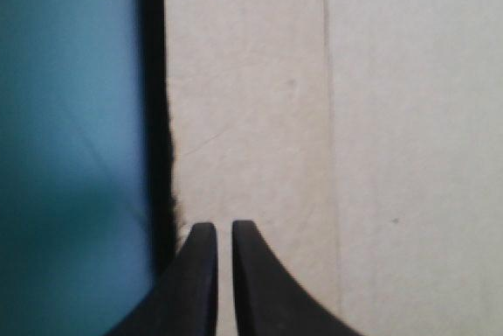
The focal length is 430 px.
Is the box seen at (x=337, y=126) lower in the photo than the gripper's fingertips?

No.

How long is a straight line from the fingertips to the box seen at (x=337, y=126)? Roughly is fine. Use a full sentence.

From the fingertips, the distance to the box seen at (x=337, y=126) comes to 0.15 metres.

